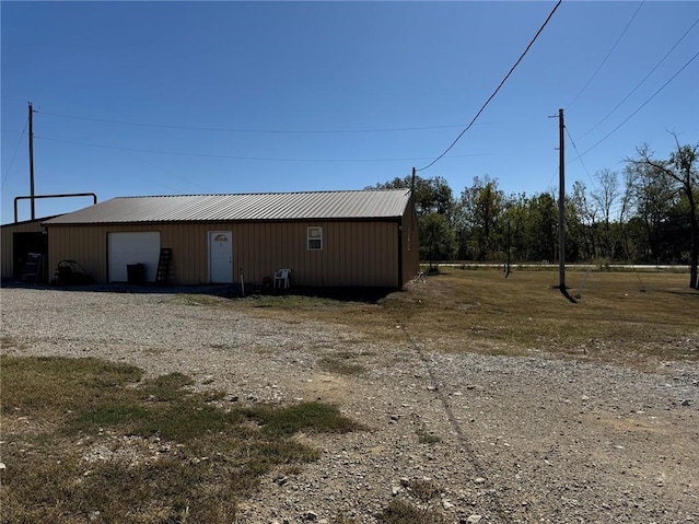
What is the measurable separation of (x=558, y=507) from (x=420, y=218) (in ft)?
103

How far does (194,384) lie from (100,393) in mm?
888

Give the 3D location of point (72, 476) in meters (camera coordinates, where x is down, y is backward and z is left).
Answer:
(1.35, -3.17, 1.75)

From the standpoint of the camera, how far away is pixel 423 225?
106 feet

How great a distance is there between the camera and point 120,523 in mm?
2654

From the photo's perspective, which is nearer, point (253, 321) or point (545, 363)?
point (545, 363)

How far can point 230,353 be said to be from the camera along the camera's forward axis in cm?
694

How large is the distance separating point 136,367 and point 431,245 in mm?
27421

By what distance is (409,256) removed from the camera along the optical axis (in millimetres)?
21122

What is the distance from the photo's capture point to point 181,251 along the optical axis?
1858 cm

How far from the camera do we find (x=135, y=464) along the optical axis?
3365 mm

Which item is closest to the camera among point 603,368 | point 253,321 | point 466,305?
point 603,368

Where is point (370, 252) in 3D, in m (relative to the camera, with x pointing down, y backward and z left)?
(-0.33, -16.91, -0.70)

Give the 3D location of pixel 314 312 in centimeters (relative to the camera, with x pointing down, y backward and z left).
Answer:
(124, -1239, 87)

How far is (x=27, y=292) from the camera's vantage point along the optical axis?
1559cm

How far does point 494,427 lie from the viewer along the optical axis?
13.8 ft

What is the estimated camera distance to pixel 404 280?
60.2 feet

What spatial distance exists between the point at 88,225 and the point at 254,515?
19.5 m

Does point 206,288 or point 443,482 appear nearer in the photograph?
point 443,482

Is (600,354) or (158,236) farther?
(158,236)

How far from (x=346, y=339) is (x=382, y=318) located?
10.5 feet

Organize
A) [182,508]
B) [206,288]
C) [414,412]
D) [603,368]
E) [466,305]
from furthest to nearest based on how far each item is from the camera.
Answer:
1. [206,288]
2. [466,305]
3. [603,368]
4. [414,412]
5. [182,508]

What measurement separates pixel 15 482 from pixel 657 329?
10.4 metres
